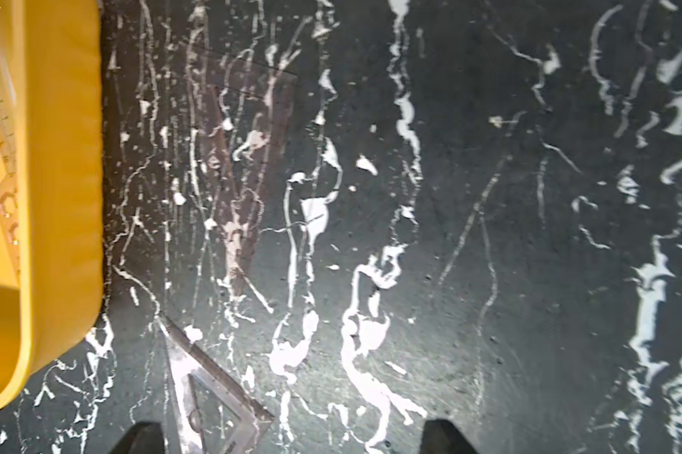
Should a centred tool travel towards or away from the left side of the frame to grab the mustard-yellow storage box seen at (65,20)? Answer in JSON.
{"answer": "towards"}

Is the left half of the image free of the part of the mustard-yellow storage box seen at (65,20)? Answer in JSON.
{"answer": "no"}

